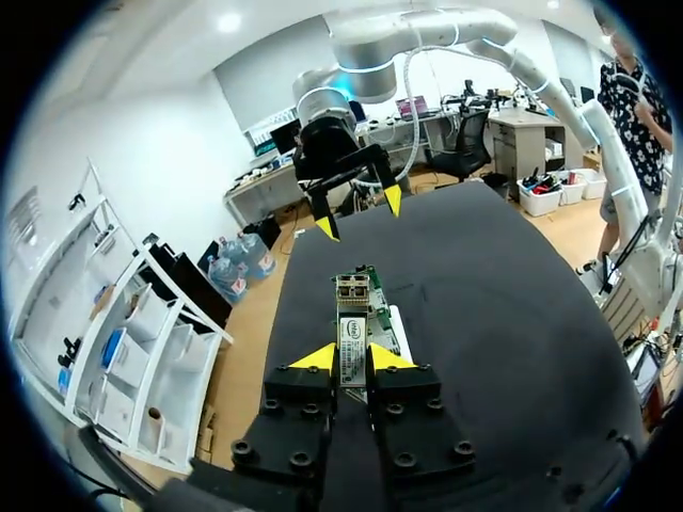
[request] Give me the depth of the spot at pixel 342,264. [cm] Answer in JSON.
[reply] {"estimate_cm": 58.0}
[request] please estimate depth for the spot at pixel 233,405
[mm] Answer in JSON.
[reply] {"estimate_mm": 1096}
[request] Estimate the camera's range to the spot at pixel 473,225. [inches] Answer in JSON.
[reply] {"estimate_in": 20.2}
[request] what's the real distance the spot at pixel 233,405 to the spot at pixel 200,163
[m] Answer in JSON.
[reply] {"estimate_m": 2.566}
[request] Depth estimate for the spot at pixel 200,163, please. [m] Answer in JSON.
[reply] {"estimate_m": 2.072}
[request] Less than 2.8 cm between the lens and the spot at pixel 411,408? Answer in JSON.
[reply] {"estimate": false}
